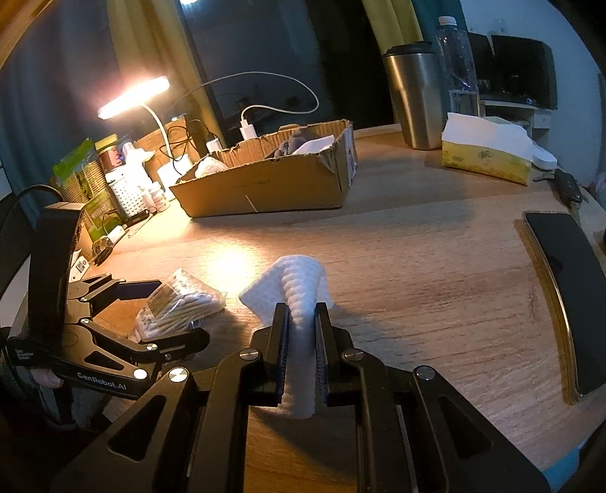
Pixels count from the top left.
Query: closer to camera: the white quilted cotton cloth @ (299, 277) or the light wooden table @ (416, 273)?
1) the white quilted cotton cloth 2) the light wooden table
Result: 1)
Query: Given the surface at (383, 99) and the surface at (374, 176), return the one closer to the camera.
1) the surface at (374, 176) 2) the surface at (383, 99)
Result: 1)
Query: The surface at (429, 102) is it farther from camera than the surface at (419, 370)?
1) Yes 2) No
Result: 1)
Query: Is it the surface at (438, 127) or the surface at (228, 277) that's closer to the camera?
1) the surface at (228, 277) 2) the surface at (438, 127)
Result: 1)
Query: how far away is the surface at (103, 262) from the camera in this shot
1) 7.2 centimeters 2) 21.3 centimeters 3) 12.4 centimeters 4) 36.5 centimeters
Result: 4)
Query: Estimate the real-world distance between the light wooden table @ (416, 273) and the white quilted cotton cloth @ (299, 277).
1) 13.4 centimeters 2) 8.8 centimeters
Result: 2)
